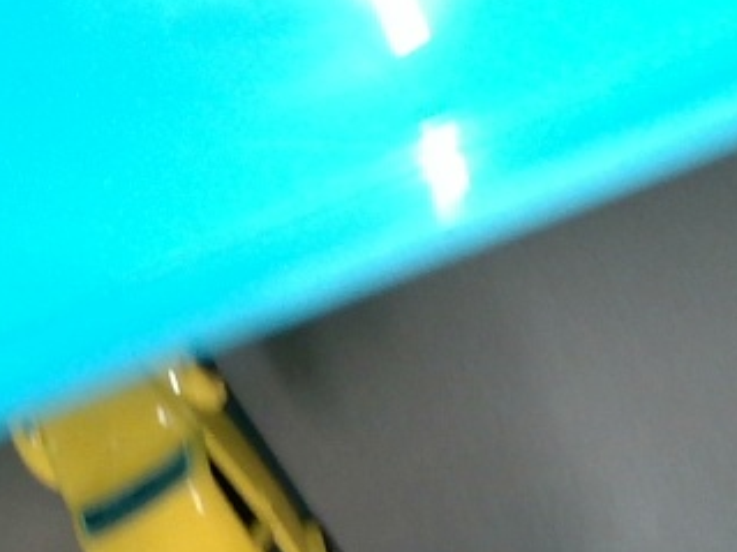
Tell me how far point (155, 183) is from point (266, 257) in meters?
0.032

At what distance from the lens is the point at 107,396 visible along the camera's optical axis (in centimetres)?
19.3

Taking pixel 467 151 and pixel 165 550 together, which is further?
pixel 467 151

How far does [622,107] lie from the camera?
207 mm

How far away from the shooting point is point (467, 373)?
21.8cm

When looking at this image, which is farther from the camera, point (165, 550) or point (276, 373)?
point (276, 373)

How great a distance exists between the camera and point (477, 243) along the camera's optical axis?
0.215 m

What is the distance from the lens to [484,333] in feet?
0.712

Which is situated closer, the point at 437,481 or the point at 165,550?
the point at 165,550

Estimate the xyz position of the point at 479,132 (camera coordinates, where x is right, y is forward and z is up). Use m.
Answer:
(0.025, 0.211, 0.032)

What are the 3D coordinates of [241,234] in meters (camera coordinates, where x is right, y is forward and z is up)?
(-0.030, 0.212, 0.010)

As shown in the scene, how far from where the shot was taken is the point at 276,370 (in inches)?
8.55

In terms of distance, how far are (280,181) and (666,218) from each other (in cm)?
8.9

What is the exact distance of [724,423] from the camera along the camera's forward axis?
0.221 m

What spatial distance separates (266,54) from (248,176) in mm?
28

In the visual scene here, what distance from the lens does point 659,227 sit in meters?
0.215

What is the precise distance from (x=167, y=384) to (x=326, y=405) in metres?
0.042

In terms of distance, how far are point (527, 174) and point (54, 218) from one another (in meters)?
0.110

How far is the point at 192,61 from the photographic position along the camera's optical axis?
208 millimetres

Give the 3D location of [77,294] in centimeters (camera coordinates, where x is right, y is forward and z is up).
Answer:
(-7.1, 21.2, -0.4)

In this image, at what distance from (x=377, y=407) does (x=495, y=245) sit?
4.8cm
